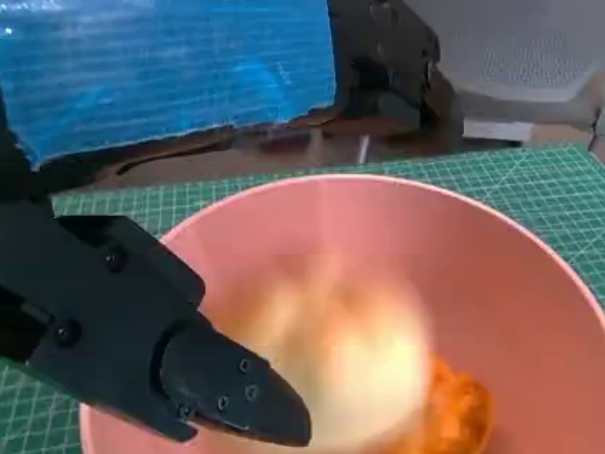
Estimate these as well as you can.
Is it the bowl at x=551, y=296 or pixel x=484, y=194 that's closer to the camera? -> the bowl at x=551, y=296
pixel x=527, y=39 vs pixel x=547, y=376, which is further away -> pixel x=527, y=39
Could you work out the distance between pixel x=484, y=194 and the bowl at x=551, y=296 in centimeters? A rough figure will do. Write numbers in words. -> twenty centimetres
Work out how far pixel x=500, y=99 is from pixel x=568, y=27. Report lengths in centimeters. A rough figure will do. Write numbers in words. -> seventeen centimetres
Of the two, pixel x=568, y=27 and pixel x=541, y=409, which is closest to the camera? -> pixel x=541, y=409
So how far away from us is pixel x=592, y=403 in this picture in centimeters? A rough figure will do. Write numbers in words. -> twenty centimetres
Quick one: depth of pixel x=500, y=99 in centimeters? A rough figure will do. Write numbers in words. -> ninety-eight centimetres
